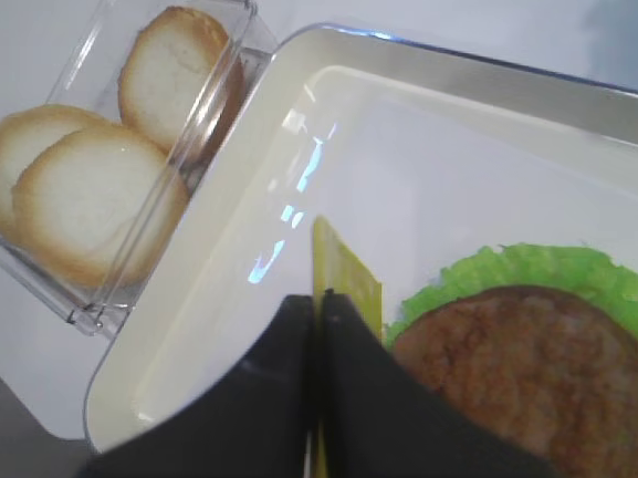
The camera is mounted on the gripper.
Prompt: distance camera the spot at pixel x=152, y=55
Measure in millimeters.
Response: 337 mm

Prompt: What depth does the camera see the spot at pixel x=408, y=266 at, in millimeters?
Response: 254 mm

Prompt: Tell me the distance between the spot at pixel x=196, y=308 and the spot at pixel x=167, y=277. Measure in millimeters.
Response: 24 mm

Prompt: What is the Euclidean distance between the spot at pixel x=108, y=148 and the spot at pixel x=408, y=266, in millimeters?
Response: 183 mm

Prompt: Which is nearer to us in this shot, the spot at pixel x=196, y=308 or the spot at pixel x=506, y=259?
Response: the spot at pixel x=506, y=259

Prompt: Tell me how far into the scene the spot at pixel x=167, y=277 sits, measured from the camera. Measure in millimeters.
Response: 304 mm

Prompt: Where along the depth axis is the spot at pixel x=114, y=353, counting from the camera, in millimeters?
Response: 297 mm

